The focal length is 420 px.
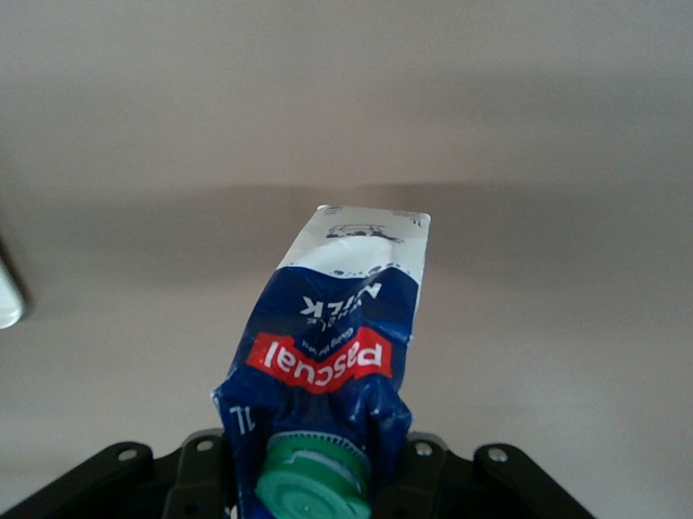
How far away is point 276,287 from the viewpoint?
167 millimetres

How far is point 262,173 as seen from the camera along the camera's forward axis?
1.180ft

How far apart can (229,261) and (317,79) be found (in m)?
0.187

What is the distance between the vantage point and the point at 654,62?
0.313 metres

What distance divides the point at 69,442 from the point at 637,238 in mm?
710

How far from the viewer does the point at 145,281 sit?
41.8 centimetres

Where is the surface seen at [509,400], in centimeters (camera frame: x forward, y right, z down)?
(50.1, 19.2, 16.8)

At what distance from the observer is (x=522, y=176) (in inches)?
14.13

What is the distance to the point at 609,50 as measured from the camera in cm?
30.9

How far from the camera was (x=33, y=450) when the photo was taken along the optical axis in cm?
55.9

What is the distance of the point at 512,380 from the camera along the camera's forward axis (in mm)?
483

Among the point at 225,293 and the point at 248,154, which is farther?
the point at 225,293

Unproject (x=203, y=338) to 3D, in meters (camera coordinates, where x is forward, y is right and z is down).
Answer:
(0.456, -0.159, 0.085)

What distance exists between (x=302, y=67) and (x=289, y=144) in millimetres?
60

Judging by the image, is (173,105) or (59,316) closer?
(173,105)

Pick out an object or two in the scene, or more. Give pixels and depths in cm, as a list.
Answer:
- green cap (314,481): 10.6 cm

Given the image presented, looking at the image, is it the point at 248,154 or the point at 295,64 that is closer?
the point at 295,64

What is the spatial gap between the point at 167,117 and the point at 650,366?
1.832 ft
